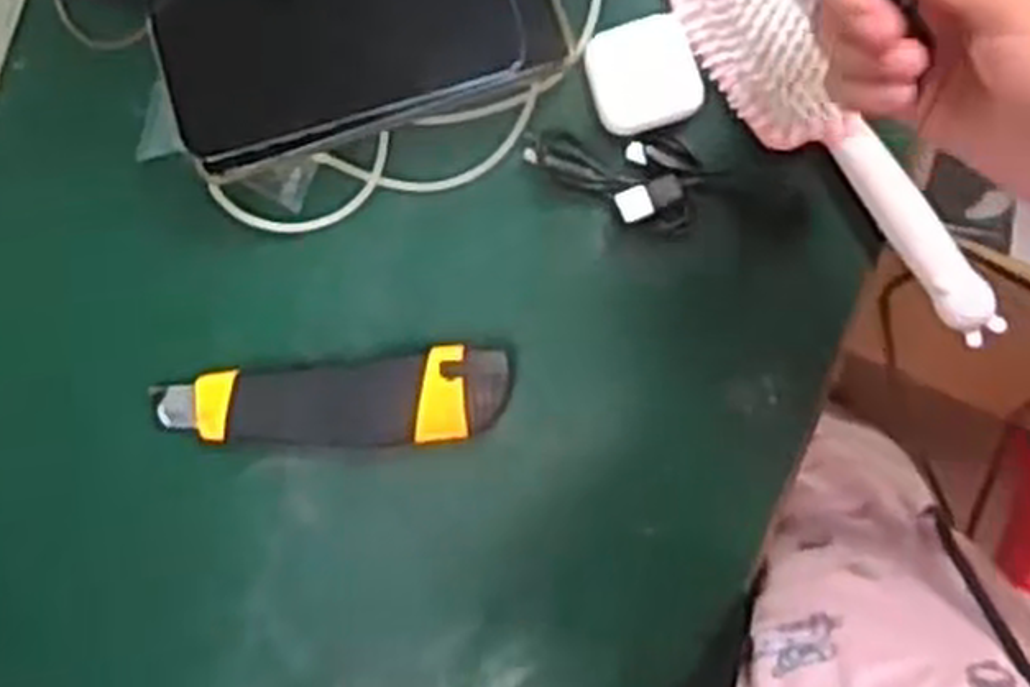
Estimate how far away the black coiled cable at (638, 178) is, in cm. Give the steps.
Edge pixels: (525, 164), (716, 182)
Actual span across the view: about 8.0 cm
Span in the image = sqrt((716 - 525)^2 + (182 - 164)^2) = 192 px
Focal length: about 1280 px
Distance from the camera = focal length * actual span / span in the image = 1280 * 8.0 / 192 = 53.3 cm
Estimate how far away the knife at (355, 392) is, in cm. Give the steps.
Edge pixels: (153, 416), (514, 376)
Actual span across the view: about 16.0 cm
Span in the image = sqrt((514 - 153)^2 + (416 - 376)^2) = 363 px
Distance from the camera = focal length * actual span / span in the image = 1280 * 16.0 / 363 = 56.4 cm
